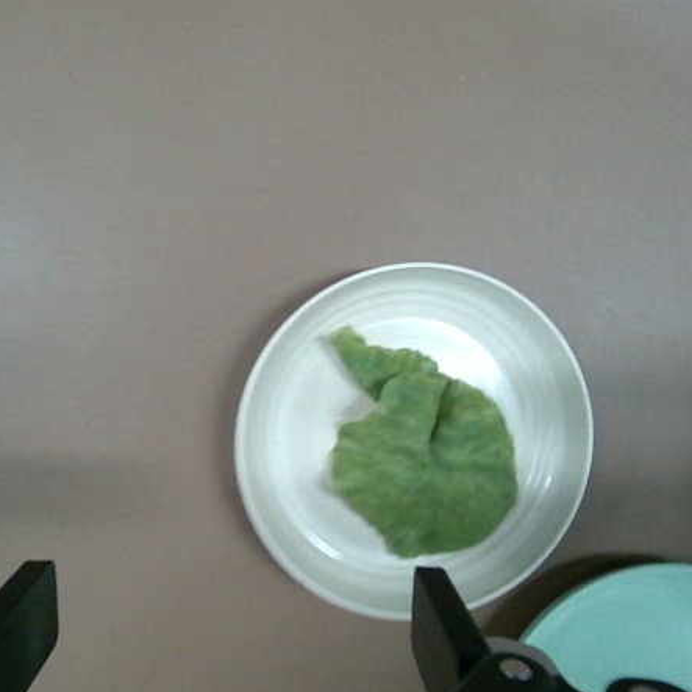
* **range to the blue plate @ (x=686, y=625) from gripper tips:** 0.34 m
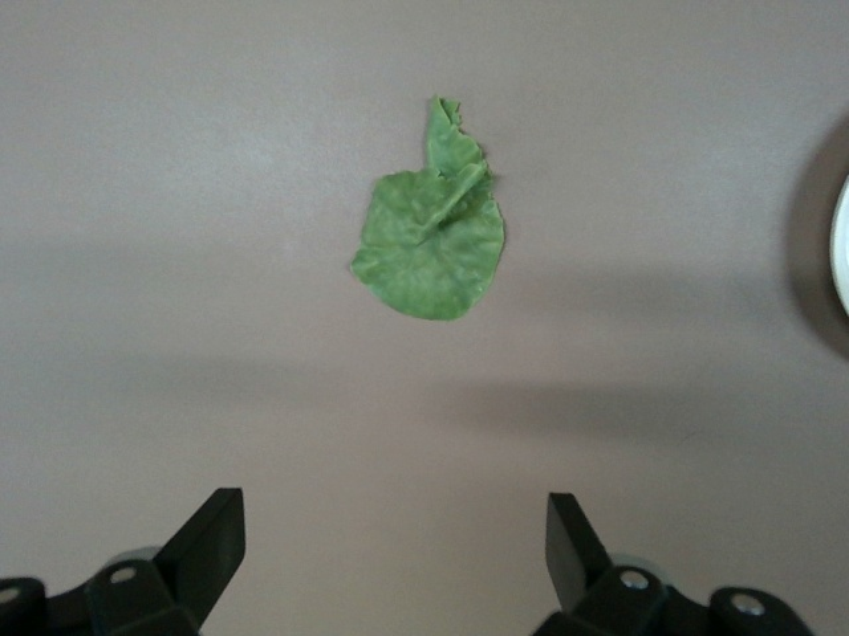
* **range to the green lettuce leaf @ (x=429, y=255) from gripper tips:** 0.22 m
